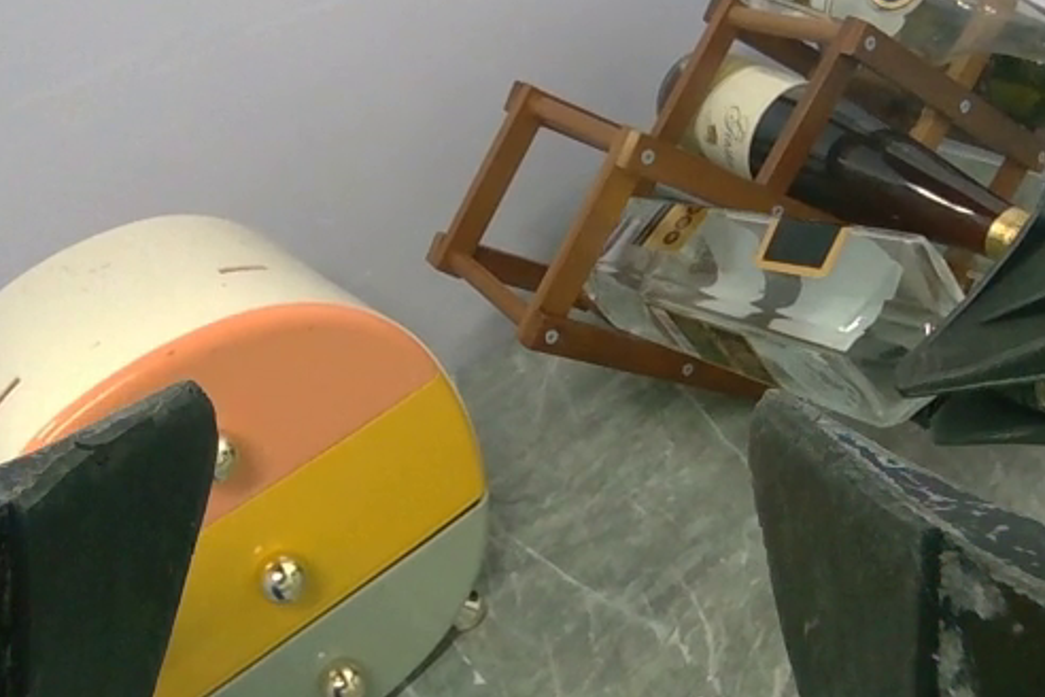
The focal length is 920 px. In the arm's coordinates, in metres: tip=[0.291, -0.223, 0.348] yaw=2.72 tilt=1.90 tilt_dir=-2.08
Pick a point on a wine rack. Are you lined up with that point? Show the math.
Wine rack: at (481, 175)
Going straight down, the gripper lands: below the picture
Gap right in the picture ≈ -0.049 m
Gap up in the picture ≈ 0.390 m
Picture right, in the arm's axes = (cos(yaw), sin(yaw)) = (cos(2.72), sin(2.72)) = (-0.912, 0.409)
Picture up, in the arm's axes = (-sin(yaw), cos(yaw)) = (-0.409, -0.912)
Move = gap right × picture right + gap up × picture up = -0.049 × (-0.912, 0.409) + 0.390 × (-0.409, -0.912) = (-0.115, -0.376) m
Goal = tip + move = (0.291, -0.223) + (-0.115, -0.376) = (0.176, -0.599) m
Distance to move = √((-0.115)² + (-0.376)²) = 0.393 m
Lined up (within 0.02 m)? 0.393 ≥ 0.02, so no
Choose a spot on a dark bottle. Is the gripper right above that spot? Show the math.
Dark bottle: at (861, 173)
Going straight down, the gripper lands: below the picture
Gap right in the picture ≈ 0.169 m
Gap up in the picture ≈ 0.376 m
Picture right, in the arm's axes = (cos(yaw), sin(yaw)) = (cos(2.72), sin(2.72)) = (-0.912, 0.409)
Picture up, in the arm's axes = (-sin(yaw), cos(yaw)) = (-0.409, -0.912)
Move = gap right × picture right + gap up × picture up = 0.169 × (-0.912, 0.409) + 0.376 × (-0.409, -0.912) = (-0.308, -0.274) m
Goal = tip + move = (0.291, -0.223) + (-0.308, -0.274) = (-0.017, -0.497) m
Distance to move = √((-0.308)² + (-0.274)²) = 0.412 m
Lined up (within 0.02 m)? 0.412 ≥ 0.02, so no
